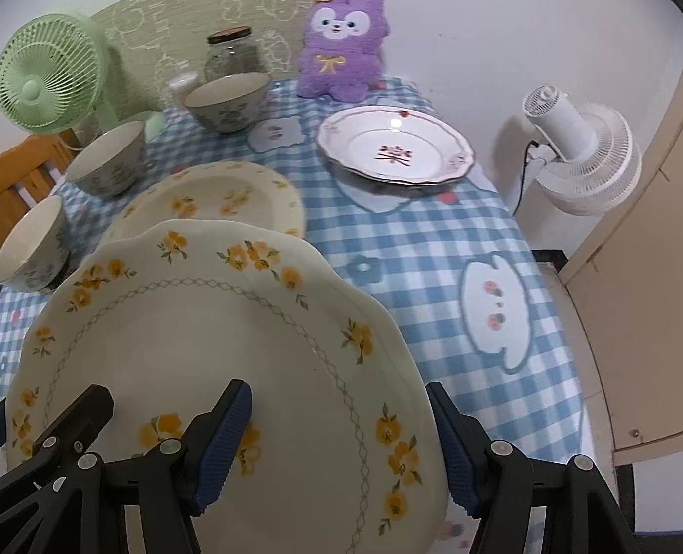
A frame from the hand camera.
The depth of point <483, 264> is 0.254m.
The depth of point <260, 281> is 0.125m.
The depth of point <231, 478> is 0.101m.
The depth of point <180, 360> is 0.124m.
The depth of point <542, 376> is 0.195m.
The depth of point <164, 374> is 0.121m.
